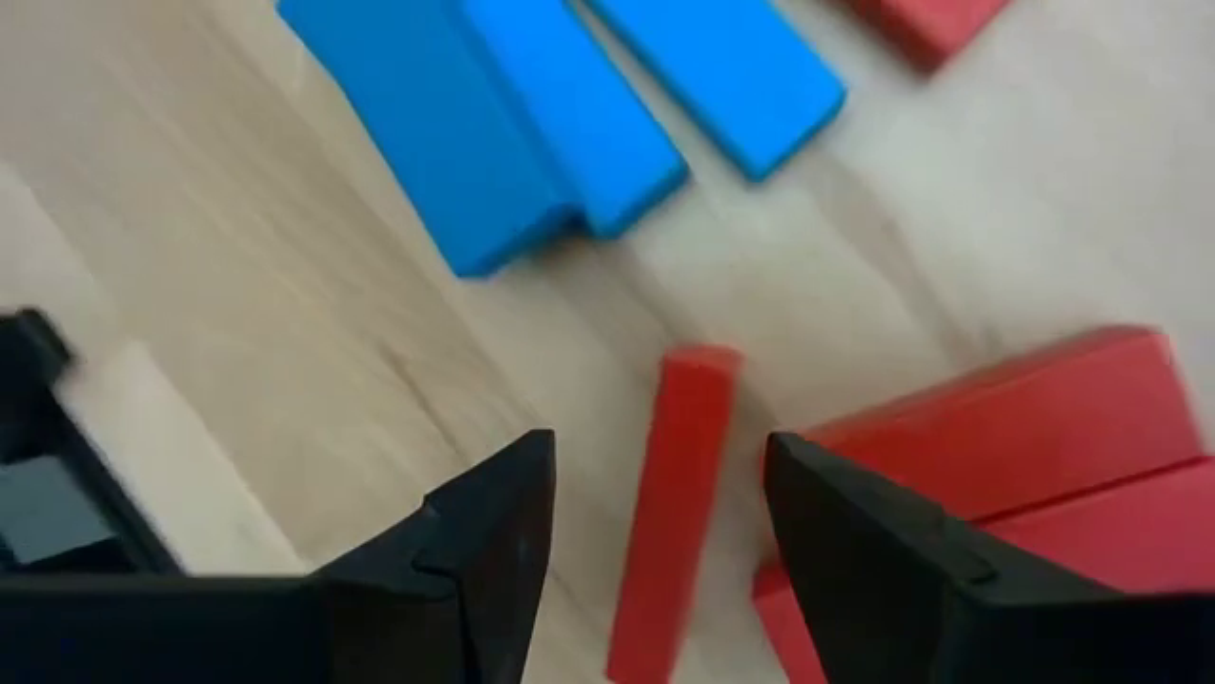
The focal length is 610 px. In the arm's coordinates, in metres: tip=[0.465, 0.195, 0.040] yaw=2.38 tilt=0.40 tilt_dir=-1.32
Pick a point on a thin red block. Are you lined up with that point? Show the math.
Thin red block: at (674, 504)
Spot straight below the gripper: (691, 422)
Offset right in the image: about -0.003 m
Offset up in the image: about -0.018 m
Image right, in the arm's axes = (cos(yaw), sin(yaw)) = (cos(2.38), sin(2.38)) = (-0.724, 0.690)
Image up, in the arm's axes = (-sin(yaw), cos(yaw)) = (-0.690, -0.724)
Move = offset right * image right + offset up * image up = -0.003 * (-0.724, 0.690) + (-0.018) * (-0.690, -0.724) = (0.015, 0.011) m
Target = tip + move = (0.465, 0.195) + (0.015, 0.011) = (0.480, 0.206) m
Distance to move = sqrt(0.015^2 + 0.011^2) = 0.019 m
Lined up (within 0.02 m)? 0.019 < 0.02, so yes
